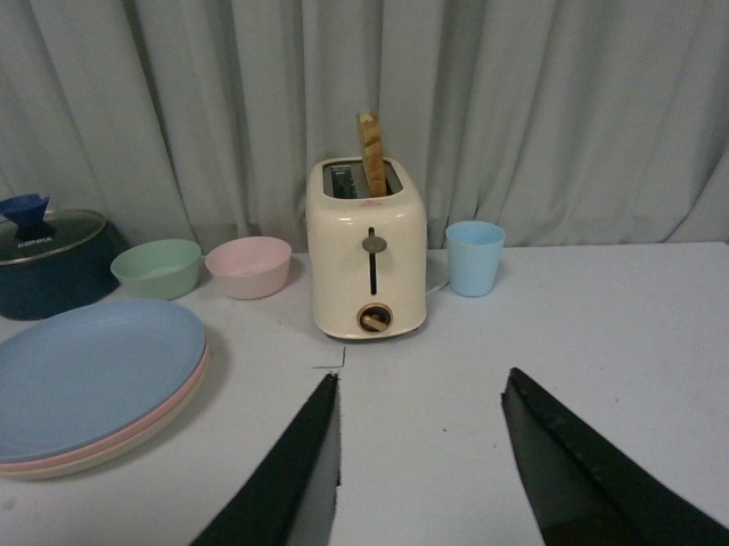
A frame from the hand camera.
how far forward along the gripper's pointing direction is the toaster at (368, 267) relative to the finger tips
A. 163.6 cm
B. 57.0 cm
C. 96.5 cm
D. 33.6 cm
D. 33.6 cm

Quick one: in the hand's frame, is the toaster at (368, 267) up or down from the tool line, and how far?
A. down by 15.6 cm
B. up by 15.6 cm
A. down by 15.6 cm

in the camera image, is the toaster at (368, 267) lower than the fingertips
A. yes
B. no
B. no

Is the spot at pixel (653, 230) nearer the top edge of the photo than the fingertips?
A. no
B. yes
B. yes

